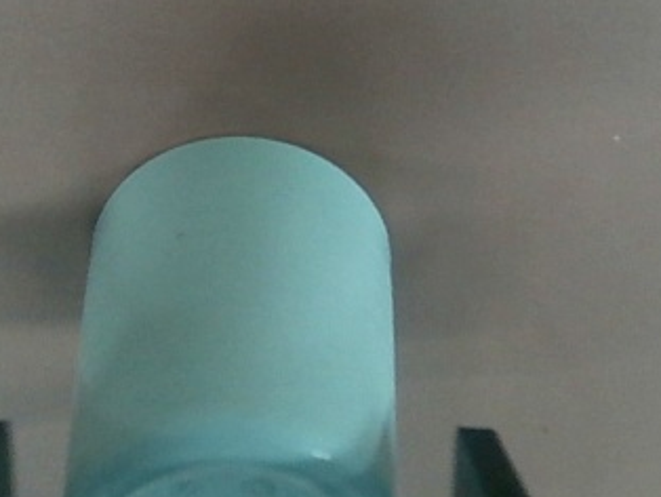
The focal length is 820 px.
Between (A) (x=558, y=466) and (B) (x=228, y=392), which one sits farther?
(A) (x=558, y=466)

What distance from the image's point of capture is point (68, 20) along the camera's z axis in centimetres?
16.9

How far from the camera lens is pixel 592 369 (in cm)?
23.5

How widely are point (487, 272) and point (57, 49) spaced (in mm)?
119

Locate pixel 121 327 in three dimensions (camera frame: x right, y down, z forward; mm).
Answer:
(-39, 15, 153)

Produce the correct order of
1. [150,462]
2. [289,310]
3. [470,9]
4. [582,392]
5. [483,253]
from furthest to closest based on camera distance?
[582,392] → [483,253] → [470,9] → [289,310] → [150,462]

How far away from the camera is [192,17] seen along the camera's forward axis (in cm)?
17.1

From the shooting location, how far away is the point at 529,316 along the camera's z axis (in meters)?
0.223

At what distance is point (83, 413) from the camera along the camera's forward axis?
0.146m

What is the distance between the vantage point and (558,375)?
0.235 metres

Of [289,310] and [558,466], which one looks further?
[558,466]

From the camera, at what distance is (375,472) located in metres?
0.138

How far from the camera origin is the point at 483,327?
0.224 m

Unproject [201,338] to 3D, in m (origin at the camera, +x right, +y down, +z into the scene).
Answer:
(-0.023, 0.015, 0.143)

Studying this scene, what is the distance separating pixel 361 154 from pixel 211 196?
0.128 feet

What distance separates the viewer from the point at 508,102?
18.8 centimetres

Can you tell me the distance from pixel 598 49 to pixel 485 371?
95mm

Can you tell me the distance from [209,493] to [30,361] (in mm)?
108

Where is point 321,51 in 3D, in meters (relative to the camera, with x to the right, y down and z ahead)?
(-0.002, -0.044, 0.178)

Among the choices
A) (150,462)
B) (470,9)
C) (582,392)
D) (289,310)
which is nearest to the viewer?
(150,462)

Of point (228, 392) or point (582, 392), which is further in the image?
point (582, 392)

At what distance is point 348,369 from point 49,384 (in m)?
0.111
